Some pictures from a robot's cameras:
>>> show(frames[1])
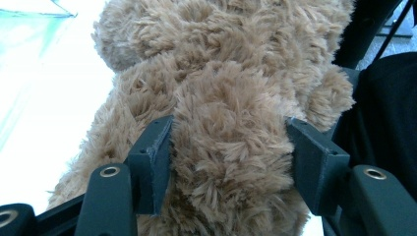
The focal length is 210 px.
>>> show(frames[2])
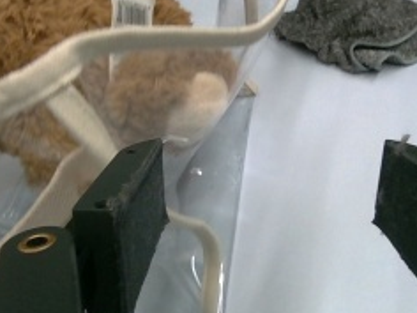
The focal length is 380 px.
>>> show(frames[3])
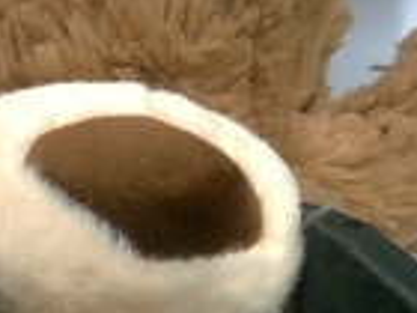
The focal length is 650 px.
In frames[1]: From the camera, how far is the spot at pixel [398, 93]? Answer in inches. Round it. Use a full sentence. The photo places the spot at pixel [398, 93] at a depth of 10 in.
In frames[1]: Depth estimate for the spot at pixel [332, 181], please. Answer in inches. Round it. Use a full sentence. The z-distance from the camera to the spot at pixel [332, 181] is 3 in.
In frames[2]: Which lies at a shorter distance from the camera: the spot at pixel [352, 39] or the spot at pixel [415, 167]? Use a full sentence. Of the two, the spot at pixel [352, 39] and the spot at pixel [415, 167], the one nearest the camera is the spot at pixel [415, 167].
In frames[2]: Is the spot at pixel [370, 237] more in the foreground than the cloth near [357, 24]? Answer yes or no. yes
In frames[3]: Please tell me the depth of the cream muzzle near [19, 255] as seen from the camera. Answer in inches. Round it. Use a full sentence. The z-distance from the camera to the cream muzzle near [19, 255] is 3 in.
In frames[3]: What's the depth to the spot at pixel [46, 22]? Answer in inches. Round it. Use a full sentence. Along the camera's viewing axis, the spot at pixel [46, 22] is 6 in out.
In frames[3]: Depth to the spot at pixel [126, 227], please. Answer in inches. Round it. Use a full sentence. The photo places the spot at pixel [126, 227] at a depth of 3 in.
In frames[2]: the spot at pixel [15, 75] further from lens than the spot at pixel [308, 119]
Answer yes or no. no
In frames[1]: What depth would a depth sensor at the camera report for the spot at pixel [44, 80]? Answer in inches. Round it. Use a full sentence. Along the camera's viewing axis, the spot at pixel [44, 80] is 9 in out.
